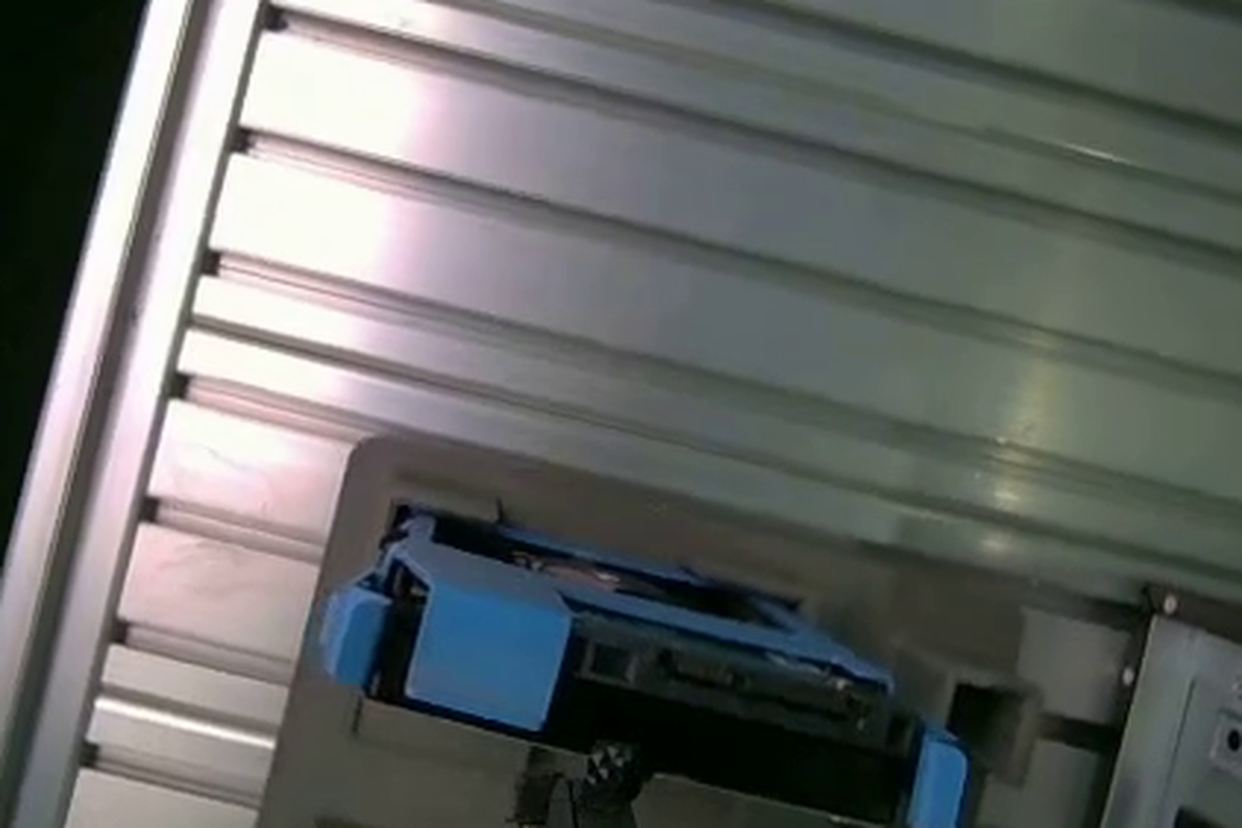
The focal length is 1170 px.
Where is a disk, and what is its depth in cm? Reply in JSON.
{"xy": [691, 676], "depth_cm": 21.3}
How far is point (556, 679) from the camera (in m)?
0.209
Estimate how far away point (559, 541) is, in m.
0.345
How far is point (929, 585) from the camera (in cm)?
36.4
